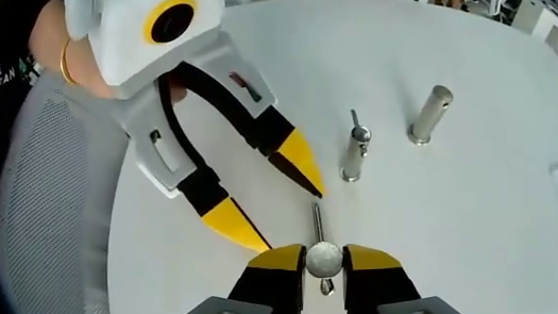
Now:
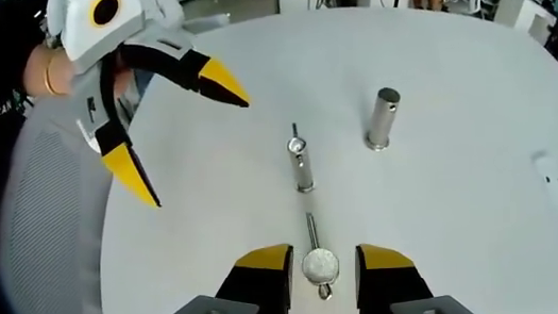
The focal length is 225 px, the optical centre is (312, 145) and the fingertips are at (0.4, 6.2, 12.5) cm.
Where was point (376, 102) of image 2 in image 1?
[429, 98]
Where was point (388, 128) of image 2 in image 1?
[434, 124]
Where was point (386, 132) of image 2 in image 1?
[430, 128]
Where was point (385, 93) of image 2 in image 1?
[438, 90]
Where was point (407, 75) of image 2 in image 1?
[438, 72]
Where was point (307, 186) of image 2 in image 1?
[353, 175]
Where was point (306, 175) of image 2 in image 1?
[358, 164]
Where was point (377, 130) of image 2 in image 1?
[423, 125]
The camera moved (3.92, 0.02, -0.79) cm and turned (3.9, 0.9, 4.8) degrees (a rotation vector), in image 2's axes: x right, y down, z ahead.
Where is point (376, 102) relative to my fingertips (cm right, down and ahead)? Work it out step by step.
Match in image 1: (429, 98)
Lens distortion: too large to triangulate
Depth ≈ 18.6 cm
Right of the camera ≈ 5.5 cm
Down from the camera ≈ -3.6 cm
From the fingertips = (right, down, depth) − fingertips = (5.5, -3.6, 18.6) − (0.4, 6.2, 12.5) = (5.1, -9.8, 6.1) cm
Would the fingertips close on that exact spot? no
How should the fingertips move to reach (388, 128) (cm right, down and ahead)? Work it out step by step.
Match in image 1: (434, 124)
Lens distortion: too large to triangulate
Depth ≈ 20.0 cm
Right of the camera ≈ 7.0 cm
Down from the camera ≈ -1.6 cm
From the fingertips = (right, down, depth) − fingertips = (7.0, -1.6, 20.0) − (0.4, 6.2, 12.5) = (6.6, -7.8, 7.5) cm
Would the fingertips close on that exact spot? no
